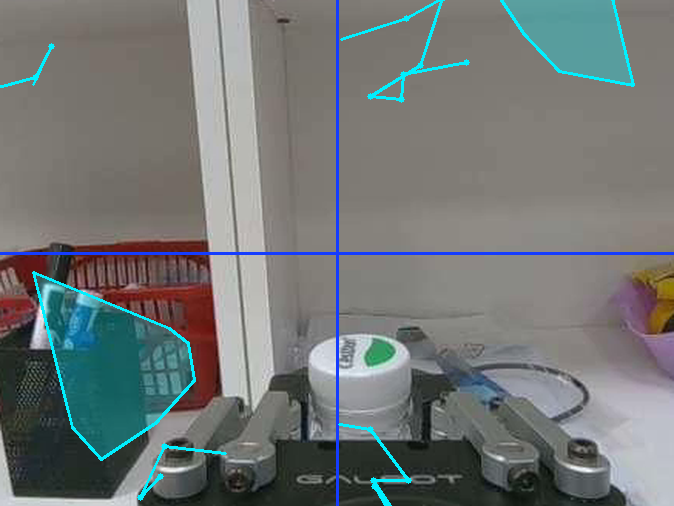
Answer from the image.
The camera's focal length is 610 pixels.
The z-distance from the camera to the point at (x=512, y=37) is 0.598 meters.
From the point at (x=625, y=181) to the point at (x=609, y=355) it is 0.182 meters.
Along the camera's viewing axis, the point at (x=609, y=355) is 0.598 meters out.
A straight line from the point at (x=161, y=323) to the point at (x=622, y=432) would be 0.367 meters long.
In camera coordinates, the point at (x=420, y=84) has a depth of 0.610 meters.
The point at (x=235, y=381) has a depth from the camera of 0.434 meters.
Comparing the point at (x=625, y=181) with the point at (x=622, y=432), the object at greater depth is the point at (x=625, y=181).
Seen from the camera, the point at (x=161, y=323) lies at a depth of 0.477 meters.
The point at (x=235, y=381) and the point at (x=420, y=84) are 0.352 meters apart.
